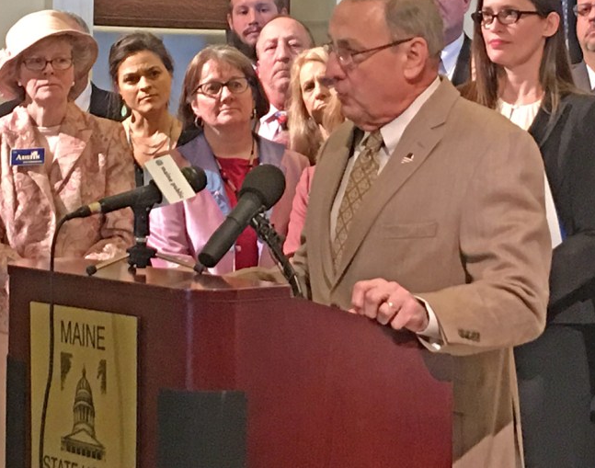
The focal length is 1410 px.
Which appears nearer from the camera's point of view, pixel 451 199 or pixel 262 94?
pixel 451 199

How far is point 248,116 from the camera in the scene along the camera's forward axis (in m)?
3.94

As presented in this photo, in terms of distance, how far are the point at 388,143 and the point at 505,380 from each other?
1.49ft

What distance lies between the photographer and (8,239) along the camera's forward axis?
149 inches

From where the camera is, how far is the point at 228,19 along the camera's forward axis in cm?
532

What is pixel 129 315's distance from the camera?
186 cm

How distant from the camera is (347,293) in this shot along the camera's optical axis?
2326mm

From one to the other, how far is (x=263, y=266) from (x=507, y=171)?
1546mm

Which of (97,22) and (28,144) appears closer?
(28,144)

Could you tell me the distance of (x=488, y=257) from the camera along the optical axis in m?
2.19

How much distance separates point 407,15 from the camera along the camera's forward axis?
2.27 m

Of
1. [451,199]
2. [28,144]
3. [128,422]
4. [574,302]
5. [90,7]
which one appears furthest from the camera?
[90,7]

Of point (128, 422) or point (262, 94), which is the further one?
point (262, 94)

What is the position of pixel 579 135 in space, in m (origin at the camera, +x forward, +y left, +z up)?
(3.02, -0.61, 0.21)

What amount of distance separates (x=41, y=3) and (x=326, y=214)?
304 cm

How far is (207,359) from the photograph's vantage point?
1.80m

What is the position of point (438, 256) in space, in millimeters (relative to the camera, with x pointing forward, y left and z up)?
(2250, -225, -35)

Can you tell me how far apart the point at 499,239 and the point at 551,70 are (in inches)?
42.2

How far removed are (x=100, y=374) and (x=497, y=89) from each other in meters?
1.57

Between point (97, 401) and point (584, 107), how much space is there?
154 centimetres

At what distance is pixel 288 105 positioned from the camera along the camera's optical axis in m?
4.30

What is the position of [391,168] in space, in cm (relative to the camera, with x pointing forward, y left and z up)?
(230, -15, 11)

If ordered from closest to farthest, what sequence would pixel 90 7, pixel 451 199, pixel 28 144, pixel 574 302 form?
1. pixel 451 199
2. pixel 574 302
3. pixel 28 144
4. pixel 90 7
